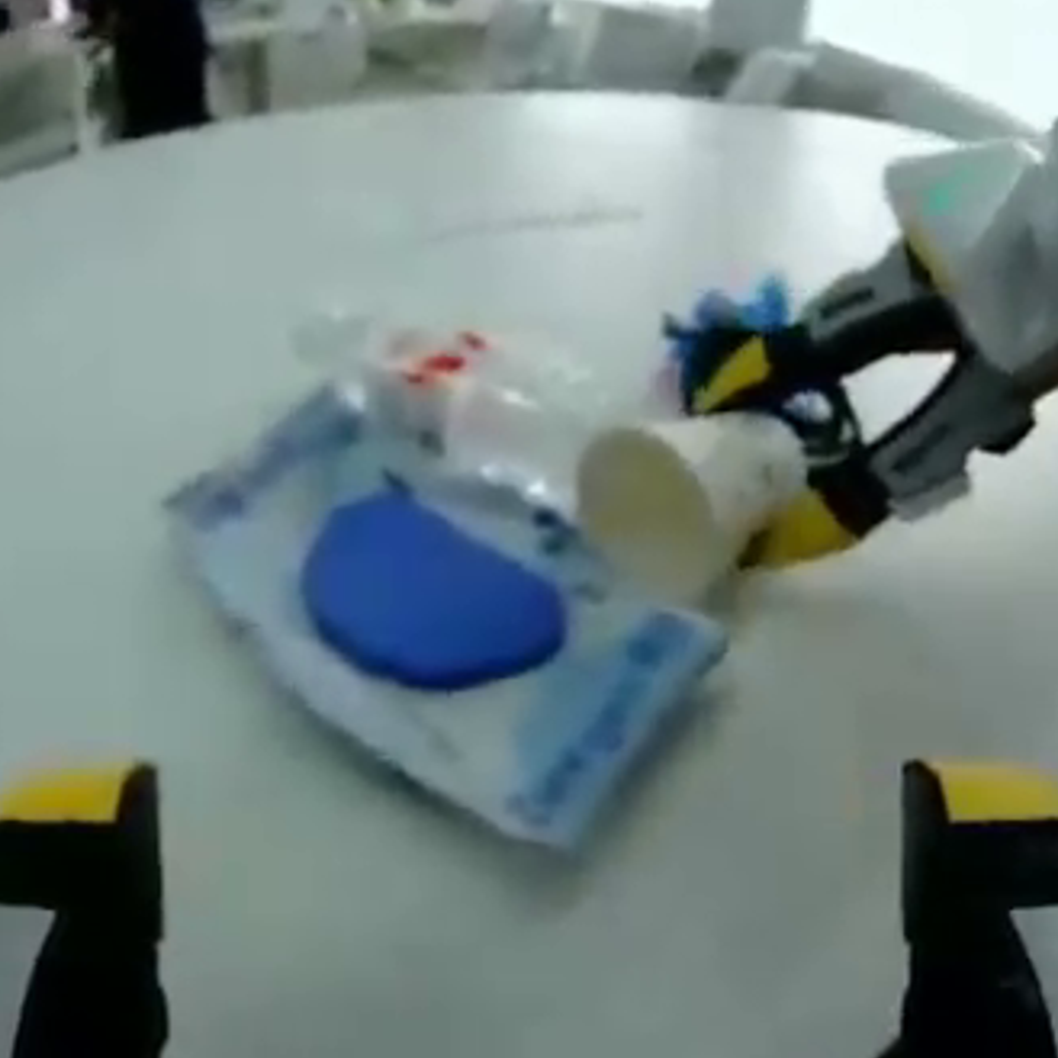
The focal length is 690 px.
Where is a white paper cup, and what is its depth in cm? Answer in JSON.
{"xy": [673, 496], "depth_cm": 23.7}
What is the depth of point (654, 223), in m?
0.593
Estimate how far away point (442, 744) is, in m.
0.196
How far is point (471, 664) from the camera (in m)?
0.219
